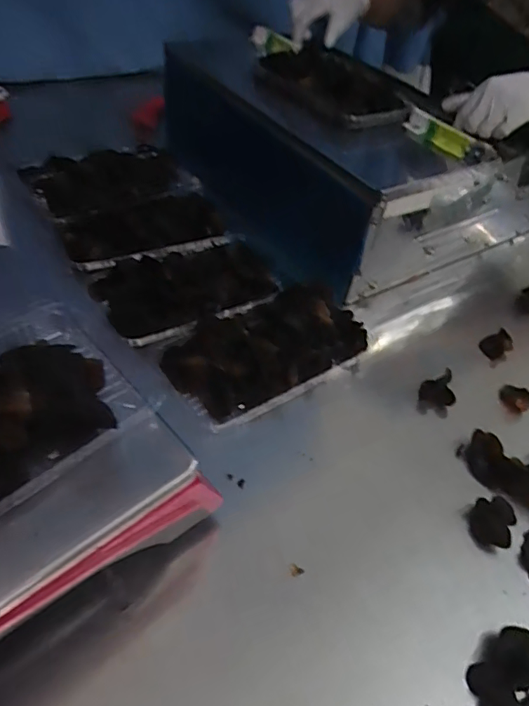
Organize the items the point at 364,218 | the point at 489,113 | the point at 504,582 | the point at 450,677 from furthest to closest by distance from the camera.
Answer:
the point at 489,113
the point at 364,218
the point at 504,582
the point at 450,677

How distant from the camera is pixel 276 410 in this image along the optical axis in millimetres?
492

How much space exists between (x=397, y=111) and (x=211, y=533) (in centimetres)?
53.7

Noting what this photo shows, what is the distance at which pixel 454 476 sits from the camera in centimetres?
48.5

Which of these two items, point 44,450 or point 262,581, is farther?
point 262,581

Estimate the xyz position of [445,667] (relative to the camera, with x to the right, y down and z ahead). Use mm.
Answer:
(130, 227, 366)

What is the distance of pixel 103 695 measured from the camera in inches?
13.08

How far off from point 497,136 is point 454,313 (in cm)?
22.3

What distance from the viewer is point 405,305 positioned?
663 mm

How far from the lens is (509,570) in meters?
0.425

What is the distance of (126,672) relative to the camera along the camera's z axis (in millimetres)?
341

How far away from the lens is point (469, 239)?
704 millimetres

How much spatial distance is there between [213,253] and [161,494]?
16.07 inches

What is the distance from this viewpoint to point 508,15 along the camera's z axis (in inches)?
31.30

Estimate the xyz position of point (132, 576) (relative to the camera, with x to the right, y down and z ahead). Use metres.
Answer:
(-0.097, 0.164, 0.373)

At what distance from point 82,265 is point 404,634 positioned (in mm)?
521

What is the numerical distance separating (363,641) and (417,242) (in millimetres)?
450

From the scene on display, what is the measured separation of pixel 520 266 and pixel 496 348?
34.4 centimetres

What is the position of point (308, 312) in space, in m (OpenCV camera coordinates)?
(0.048, -0.044, 0.552)

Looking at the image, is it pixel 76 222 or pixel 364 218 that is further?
pixel 76 222

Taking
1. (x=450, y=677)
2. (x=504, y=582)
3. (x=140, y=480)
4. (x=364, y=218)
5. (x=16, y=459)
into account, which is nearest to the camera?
(x=16, y=459)

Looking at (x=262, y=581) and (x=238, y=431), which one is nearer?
(x=262, y=581)

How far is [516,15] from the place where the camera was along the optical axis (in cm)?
78.5
